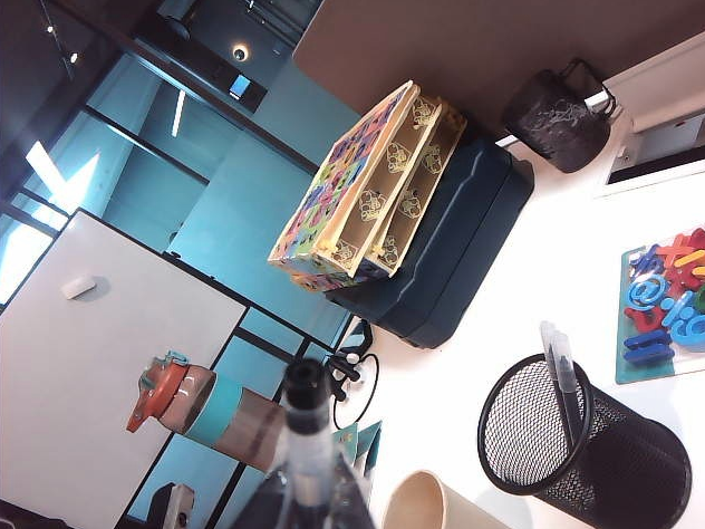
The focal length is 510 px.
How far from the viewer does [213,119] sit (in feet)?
11.484

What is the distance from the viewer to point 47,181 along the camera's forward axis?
319.9cm

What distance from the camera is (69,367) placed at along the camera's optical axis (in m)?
2.198

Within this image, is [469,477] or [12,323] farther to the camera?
[12,323]

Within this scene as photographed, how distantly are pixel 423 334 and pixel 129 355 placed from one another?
6.645 feet

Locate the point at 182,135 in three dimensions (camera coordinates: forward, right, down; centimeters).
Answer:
(344.2, -114.5, -86.8)

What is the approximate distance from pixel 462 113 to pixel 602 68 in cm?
20.6

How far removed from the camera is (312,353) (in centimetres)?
300.8

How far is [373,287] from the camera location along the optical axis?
703mm

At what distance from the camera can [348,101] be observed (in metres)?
0.837

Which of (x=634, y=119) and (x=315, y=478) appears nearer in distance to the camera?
(x=315, y=478)

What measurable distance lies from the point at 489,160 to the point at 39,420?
223.5cm

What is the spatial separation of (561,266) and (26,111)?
353.2 cm

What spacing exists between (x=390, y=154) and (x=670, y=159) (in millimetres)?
311

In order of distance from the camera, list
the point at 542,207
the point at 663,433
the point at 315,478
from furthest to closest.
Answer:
the point at 542,207 > the point at 663,433 > the point at 315,478

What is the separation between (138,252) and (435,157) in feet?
6.628

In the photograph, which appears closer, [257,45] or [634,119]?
[634,119]

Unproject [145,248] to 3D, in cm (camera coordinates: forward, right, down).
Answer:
(239.4, -96.7, -7.6)

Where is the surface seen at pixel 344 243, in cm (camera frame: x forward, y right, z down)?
(62.9, -1.0, -2.6)

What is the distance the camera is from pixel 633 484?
300mm

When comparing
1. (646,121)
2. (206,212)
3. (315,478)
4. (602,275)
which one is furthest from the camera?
(206,212)

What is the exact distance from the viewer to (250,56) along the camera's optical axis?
356.8 cm

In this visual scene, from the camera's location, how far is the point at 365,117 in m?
0.826
